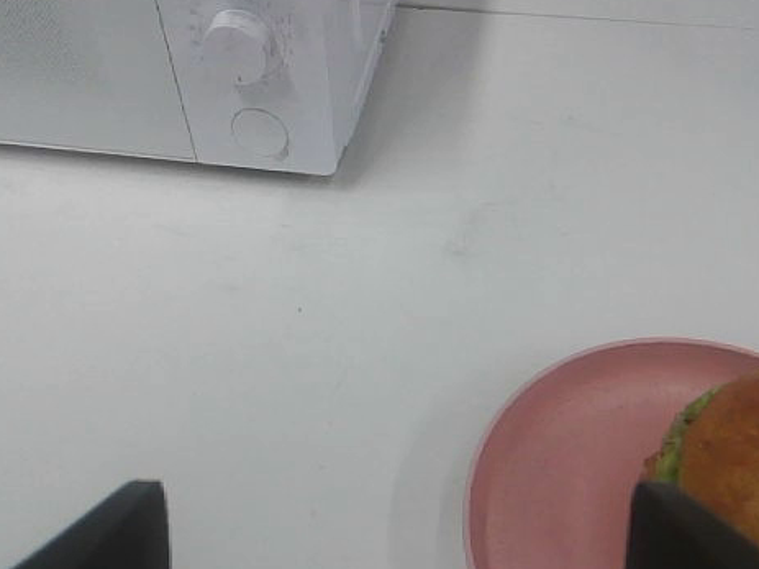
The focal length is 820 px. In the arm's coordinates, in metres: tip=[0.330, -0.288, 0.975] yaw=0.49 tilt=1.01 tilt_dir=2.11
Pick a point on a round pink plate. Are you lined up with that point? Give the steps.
Round pink plate: at (564, 487)
Where the gripper would land if lowered vertically: below the picture
Gap right in the picture ~ 0.065 m
Gap up in the picture ~ 0.124 m
Picture right, in the arm's axes = (cos(yaw), sin(yaw)) = (cos(0.49), sin(0.49)) = (0.882, 0.471)
Picture up, in the arm's axes = (-sin(yaw), cos(yaw)) = (-0.471, 0.882)
Move = gap right * picture right + gap up * picture up = 0.065 * (0.882, 0.471) + 0.124 * (-0.471, 0.882) = (-0.001, 0.140) m
New position = tip + move = (0.330, -0.288) + (-0.001, 0.140) = (0.329, -0.148) m
Distance to move = sqrt((-0.001)**2 + 0.140**2) = 0.140 m
Lined up (within 0.02 m)? 0.140 >= 0.02, so no
